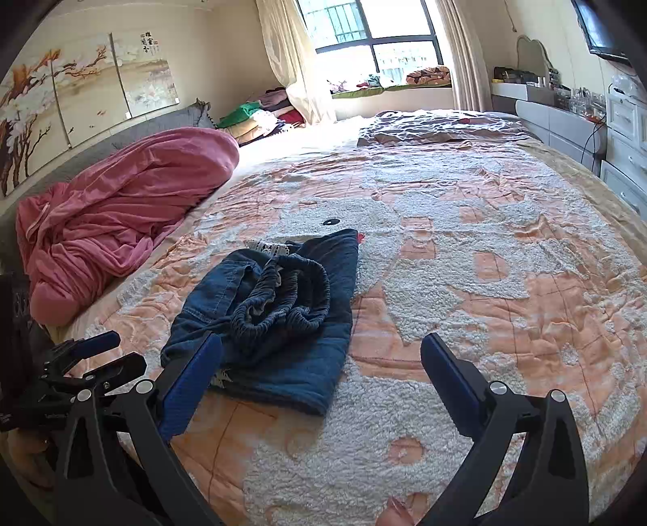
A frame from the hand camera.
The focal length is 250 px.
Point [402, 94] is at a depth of 2.17 m.
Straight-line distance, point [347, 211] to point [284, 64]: 2.72 m.
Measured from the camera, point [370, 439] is 0.15 m away.
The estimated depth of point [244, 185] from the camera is 0.79 m.
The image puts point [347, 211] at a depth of 0.45 m.
